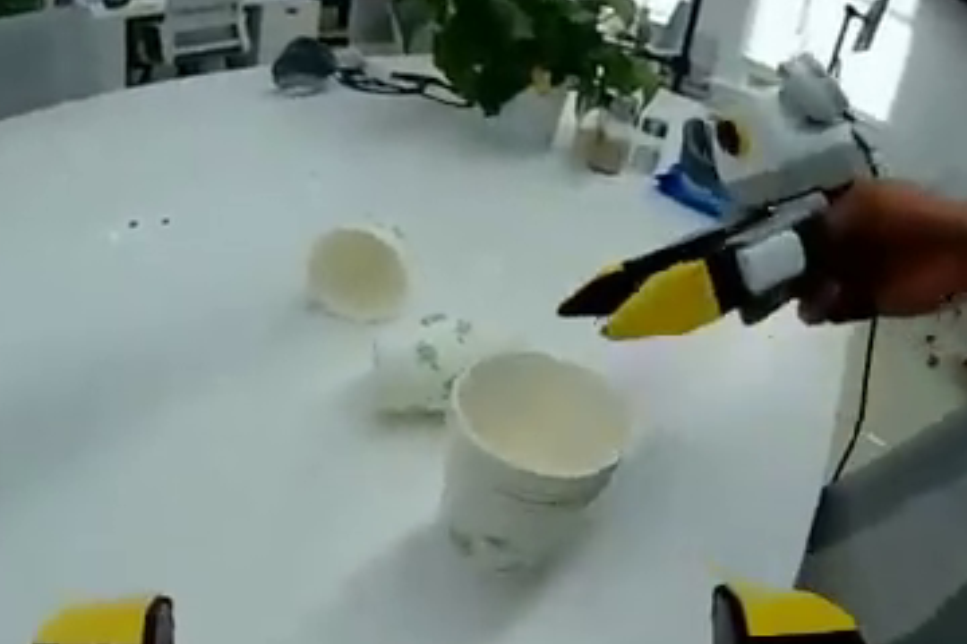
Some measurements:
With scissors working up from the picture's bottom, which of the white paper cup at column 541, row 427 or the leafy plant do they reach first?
the white paper cup
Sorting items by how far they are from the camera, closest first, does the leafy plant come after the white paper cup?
yes
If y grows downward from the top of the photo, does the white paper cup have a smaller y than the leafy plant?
no
